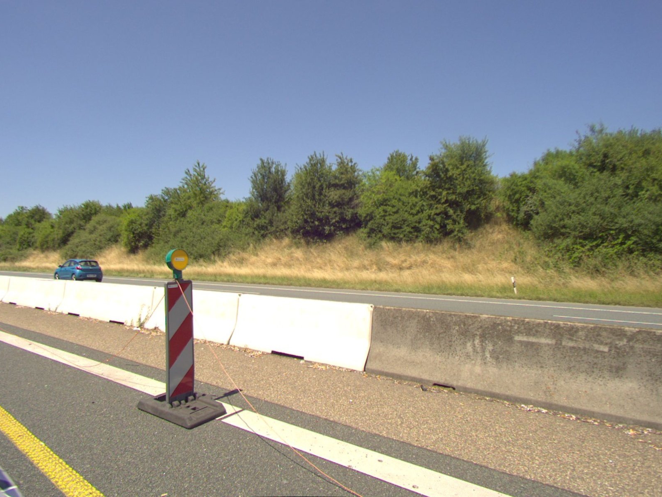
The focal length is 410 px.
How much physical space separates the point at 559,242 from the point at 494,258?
3.60 meters

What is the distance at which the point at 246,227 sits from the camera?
4020cm

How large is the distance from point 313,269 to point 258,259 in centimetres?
697

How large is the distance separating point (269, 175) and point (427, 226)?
57.1 feet

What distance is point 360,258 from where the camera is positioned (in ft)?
102

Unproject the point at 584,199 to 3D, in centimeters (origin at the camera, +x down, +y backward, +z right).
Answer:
(-259, -2348, 1372)

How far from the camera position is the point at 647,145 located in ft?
80.3

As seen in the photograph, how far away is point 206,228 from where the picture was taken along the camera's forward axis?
138 ft

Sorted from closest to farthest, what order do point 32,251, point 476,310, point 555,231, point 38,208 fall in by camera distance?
1. point 476,310
2. point 555,231
3. point 32,251
4. point 38,208

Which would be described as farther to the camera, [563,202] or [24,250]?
[24,250]

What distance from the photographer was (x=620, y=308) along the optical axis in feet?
52.6

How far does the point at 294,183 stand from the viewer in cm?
4260

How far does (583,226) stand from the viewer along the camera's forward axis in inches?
896

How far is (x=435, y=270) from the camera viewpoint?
26615 mm

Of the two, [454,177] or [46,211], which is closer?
[454,177]

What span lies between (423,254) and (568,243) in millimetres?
8868

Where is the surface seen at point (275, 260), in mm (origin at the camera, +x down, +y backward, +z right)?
(959, -34807, -4750)

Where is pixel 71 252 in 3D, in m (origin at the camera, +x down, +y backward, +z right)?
(0.55, -55.36, -36.29)

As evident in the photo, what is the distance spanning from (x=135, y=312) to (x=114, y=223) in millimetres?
54337

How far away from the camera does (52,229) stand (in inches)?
2619

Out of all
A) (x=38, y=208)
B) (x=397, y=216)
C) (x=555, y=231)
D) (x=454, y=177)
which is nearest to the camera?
(x=555, y=231)

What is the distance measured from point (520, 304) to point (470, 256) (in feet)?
33.7

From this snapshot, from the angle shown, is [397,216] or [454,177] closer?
[454,177]
